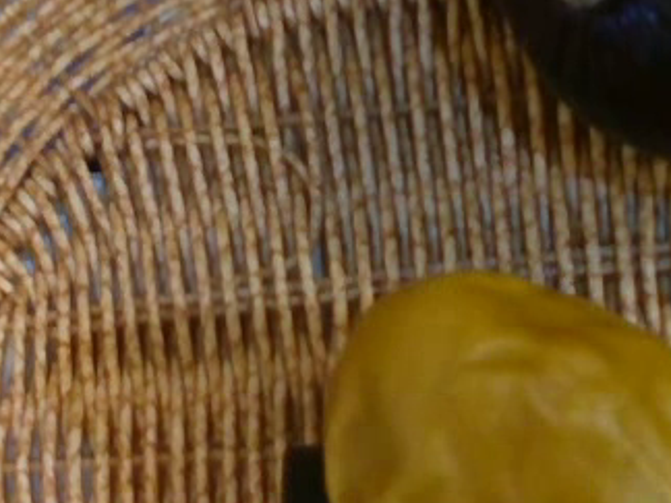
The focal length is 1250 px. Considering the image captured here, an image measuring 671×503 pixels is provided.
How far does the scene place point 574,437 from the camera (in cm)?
16.6

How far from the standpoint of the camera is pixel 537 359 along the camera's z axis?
17.3 cm

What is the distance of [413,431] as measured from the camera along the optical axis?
172mm

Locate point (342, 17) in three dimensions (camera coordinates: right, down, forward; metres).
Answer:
(0.001, -0.046, 0.248)

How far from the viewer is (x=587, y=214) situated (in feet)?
0.769

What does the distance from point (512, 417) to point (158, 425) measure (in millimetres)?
88

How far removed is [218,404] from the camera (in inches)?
9.25

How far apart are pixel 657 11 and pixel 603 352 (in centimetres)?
5.1

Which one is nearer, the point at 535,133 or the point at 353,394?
the point at 353,394

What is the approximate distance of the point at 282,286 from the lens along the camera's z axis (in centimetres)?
23.8

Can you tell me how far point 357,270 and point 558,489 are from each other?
0.083 m

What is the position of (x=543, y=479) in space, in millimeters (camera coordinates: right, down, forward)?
(27, 30, 164)

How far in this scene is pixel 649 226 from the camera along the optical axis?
23.2 cm

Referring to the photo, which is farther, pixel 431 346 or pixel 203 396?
pixel 203 396

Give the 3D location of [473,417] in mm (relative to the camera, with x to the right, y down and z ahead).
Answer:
(19, 22, 170)

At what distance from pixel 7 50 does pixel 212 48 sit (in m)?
0.039

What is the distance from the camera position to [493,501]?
16.4 centimetres

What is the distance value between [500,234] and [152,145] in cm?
7.0

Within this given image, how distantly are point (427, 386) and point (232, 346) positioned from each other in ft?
0.229

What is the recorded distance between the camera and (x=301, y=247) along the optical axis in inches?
9.42
